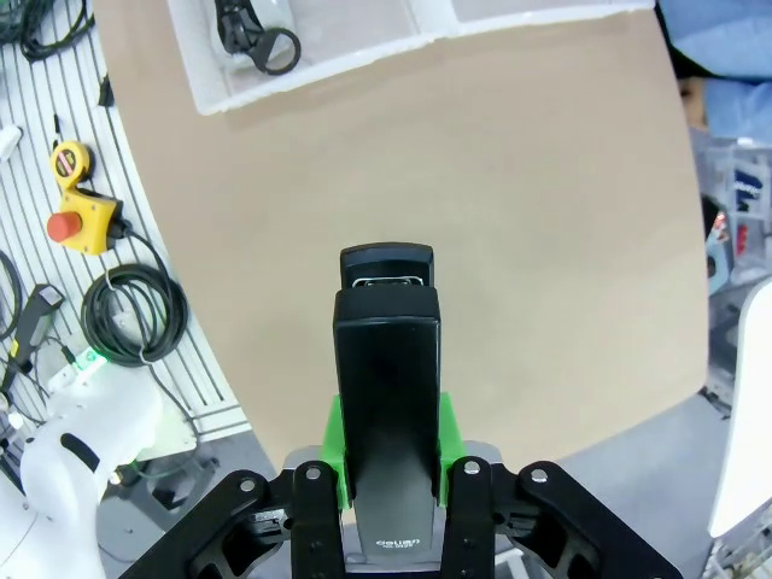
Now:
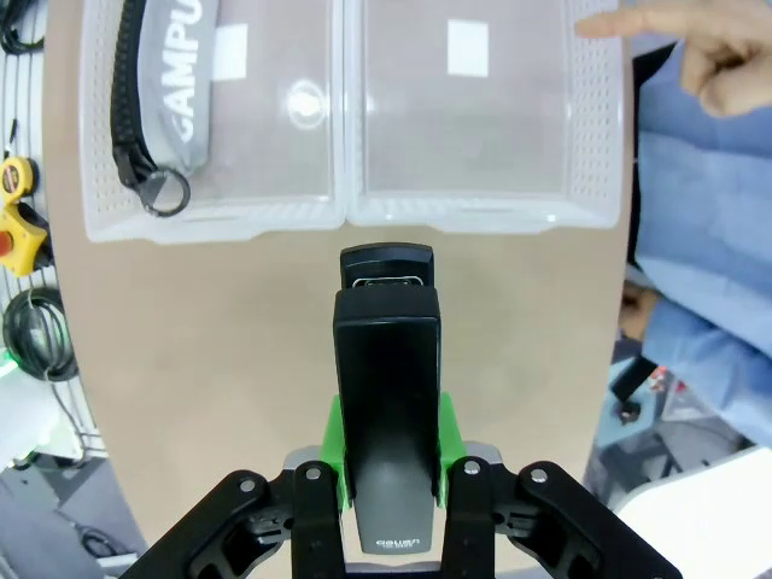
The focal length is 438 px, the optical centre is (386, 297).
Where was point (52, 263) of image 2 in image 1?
[126, 232]
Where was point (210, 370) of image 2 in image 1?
[340, 246]
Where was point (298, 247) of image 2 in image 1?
[401, 95]
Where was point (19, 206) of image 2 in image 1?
[79, 190]
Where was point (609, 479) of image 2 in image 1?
hidden
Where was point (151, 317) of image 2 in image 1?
[266, 210]
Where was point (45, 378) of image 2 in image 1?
[140, 359]
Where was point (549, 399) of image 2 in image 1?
[655, 195]
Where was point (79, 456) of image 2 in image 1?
[192, 446]
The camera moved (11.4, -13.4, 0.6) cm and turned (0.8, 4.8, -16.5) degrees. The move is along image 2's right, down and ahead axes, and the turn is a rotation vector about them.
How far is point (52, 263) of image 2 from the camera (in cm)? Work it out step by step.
In image 1: (126, 232)
Lens distortion: too large to triangulate
Depth ≈ 48.7 cm
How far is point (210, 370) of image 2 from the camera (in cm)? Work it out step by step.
In image 1: (340, 246)
Lens distortion: too large to triangulate
Depth ≈ 41.6 cm
